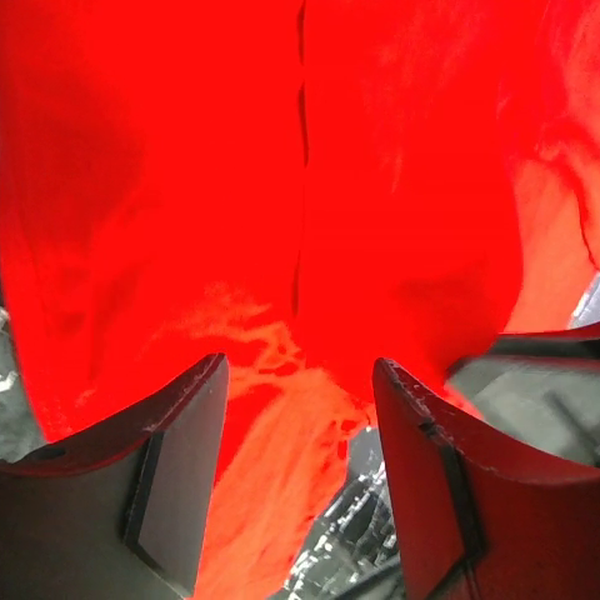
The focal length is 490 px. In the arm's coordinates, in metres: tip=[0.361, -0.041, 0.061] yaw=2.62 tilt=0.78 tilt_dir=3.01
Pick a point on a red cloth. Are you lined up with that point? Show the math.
Red cloth: at (196, 206)
Going straight down, the gripper lands at: (214, 303)
Offset right in the picture ~ -0.003 m
Offset up in the picture ~ 0.040 m
Picture right, in the arm's axes = (cos(yaw), sin(yaw)) = (cos(2.62), sin(2.62)) = (-0.867, 0.498)
Picture up, in the arm's axes = (-sin(yaw), cos(yaw)) = (-0.498, -0.867)
Move = offset right * picture right + offset up * picture up = -0.003 * (-0.867, 0.498) + 0.040 * (-0.498, -0.867) = (-0.017, -0.036) m
New position = tip + move = (0.361, -0.041) + (-0.017, -0.036) = (0.344, -0.077) m
Length of the move = sqrt((-0.017)**2 + (-0.036)**2) = 0.040 m
Lined up (within 0.02 m)? 0.040 >= 0.02, so no
